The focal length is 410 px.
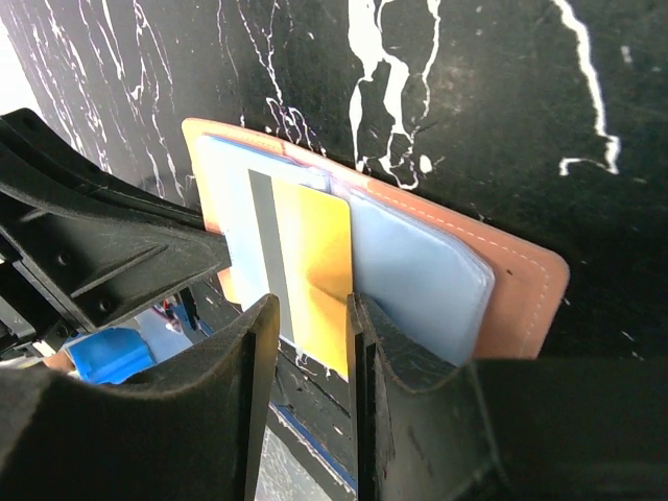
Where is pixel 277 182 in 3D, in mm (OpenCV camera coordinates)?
(-21, -27, 152)

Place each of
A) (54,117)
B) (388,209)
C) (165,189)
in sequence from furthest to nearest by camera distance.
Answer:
(54,117) → (165,189) → (388,209)

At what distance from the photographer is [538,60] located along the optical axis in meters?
0.077

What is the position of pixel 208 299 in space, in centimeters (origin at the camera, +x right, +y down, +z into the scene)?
(-10.1, 3.5, 32.6)

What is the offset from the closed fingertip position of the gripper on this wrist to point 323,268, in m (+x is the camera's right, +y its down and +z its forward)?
(0.004, -0.011, 0.006)

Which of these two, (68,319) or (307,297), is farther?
(68,319)

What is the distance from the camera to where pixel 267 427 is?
34.6 centimetres

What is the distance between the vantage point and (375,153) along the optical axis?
0.119m

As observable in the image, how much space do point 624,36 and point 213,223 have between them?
0.557 feet

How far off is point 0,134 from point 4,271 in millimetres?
60

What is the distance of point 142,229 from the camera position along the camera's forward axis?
0.186 metres

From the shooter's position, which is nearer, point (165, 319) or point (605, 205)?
point (605, 205)

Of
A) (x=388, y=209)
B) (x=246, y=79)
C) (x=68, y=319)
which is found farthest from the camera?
(x=68, y=319)

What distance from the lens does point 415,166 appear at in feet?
0.361

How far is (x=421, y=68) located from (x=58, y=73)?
40.0 centimetres

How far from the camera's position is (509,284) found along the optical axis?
0.100 m

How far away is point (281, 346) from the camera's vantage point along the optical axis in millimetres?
244

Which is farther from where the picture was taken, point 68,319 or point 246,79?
point 68,319

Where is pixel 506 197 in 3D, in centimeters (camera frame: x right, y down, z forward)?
(4.0, -1.3, 9.4)

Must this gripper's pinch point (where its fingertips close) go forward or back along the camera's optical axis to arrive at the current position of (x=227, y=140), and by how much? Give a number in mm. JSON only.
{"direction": "forward", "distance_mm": 19}

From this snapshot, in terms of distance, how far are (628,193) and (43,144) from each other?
0.221 metres

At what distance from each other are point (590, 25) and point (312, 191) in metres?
0.090

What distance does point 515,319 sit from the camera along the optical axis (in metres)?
0.104

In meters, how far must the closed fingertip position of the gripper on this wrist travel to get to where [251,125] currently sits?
0.074

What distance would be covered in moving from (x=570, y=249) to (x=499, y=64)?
4.2 centimetres

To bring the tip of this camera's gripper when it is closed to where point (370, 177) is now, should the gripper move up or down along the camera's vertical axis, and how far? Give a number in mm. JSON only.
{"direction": "up", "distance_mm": 40}

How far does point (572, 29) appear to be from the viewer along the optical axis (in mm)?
71
